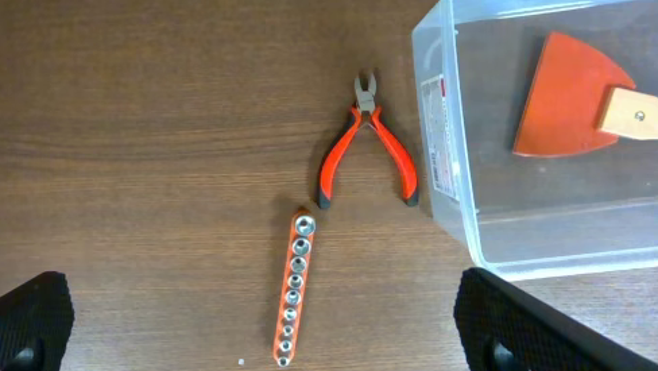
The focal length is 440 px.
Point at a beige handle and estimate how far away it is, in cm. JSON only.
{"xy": [641, 118], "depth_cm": 33.7}
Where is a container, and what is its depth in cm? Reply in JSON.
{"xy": [591, 212], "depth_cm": 35.0}
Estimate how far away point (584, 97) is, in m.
0.342
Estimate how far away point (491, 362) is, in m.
0.083
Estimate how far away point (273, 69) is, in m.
0.356
